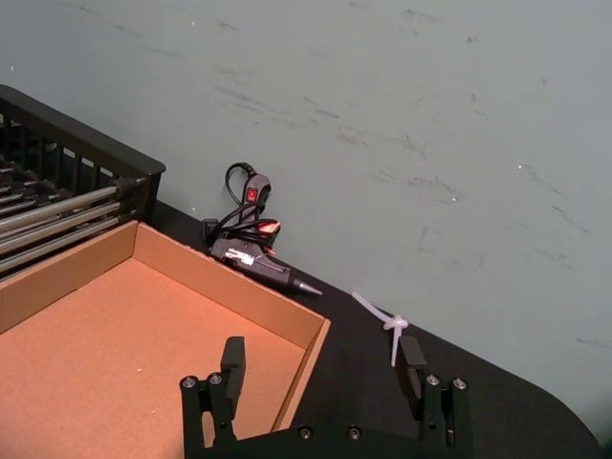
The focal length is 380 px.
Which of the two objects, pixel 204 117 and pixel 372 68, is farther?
pixel 204 117

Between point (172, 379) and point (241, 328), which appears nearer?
point (172, 379)

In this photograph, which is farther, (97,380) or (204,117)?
(204,117)

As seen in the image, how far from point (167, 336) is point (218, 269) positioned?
0.232 feet

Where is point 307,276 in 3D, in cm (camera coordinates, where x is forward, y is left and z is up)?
(44.1, 0.1, -4.9)

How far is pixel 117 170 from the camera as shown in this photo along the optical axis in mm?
342

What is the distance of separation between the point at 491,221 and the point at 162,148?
0.373m

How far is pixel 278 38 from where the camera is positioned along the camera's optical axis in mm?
363

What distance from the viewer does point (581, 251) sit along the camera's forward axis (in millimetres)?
349

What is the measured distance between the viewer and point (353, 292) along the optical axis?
1.435 feet

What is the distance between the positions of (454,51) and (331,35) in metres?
0.111

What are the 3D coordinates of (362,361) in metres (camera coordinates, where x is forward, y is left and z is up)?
(0.351, -0.051, -0.118)

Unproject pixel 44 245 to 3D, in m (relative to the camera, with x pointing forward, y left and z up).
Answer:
(0.266, 0.188, -0.007)

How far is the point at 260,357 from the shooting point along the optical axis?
1.028 feet

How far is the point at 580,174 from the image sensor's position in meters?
0.327

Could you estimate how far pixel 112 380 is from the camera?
25.0 cm

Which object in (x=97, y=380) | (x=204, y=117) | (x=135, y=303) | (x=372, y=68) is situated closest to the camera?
(x=97, y=380)

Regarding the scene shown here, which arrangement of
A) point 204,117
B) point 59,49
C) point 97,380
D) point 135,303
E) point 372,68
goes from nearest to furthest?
point 97,380 < point 135,303 < point 372,68 < point 204,117 < point 59,49

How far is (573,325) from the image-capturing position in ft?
1.235

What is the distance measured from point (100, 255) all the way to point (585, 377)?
490mm

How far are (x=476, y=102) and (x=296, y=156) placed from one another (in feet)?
0.582

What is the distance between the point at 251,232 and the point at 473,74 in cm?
25.2

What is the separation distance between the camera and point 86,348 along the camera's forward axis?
26.3 centimetres
